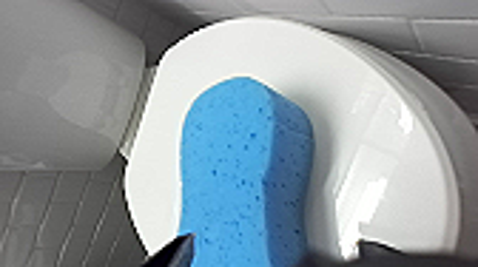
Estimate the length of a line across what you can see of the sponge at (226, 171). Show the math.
Actual size: about 10.9 cm
Edges: (182, 170), (307, 174)
Size in the image = sqrt((307 - 182)^2 + (174 - 170)^2) = 125 px
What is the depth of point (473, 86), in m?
0.309
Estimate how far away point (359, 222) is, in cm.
18.2
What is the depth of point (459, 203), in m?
0.154
